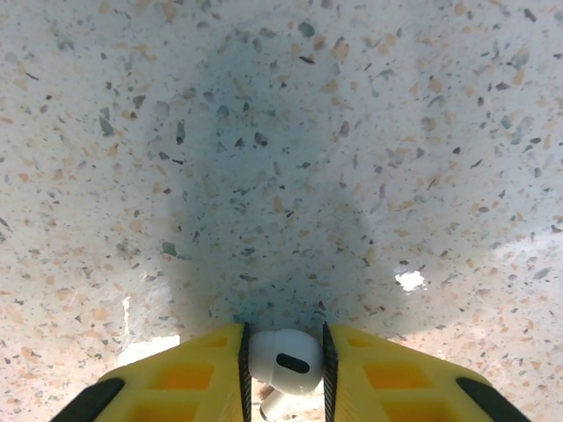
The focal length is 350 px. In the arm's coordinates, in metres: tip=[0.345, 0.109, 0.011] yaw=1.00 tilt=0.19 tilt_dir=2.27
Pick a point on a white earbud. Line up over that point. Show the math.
White earbud: pixel (284, 356)
Spot straight below the gripper: (287, 342)
Error right in the picture ≈ -0.002 m
Error up in the picture ≈ 0.003 m
Picture right, in the arm's axes = (cos(yaw), sin(yaw)) = (cos(1.00), sin(1.00)) = (0.540, 0.841)
Picture up, in the arm's axes = (-sin(yaw), cos(yaw)) = (-0.841, 0.540)
Move = error right · picture right + error up · picture up = -0.002 · (0.540, 0.841) + 0.003 · (-0.841, 0.540) = (-0.004, 0.000) m
New position = tip + move = (0.345, 0.109) + (-0.004, 0.000) = (0.341, 0.109) m
Distance to move = √((-0.004)² + 0.000²) = 0.004 m
Already lined up (within 0.02 m)? 0.004 < 0.02, so yes
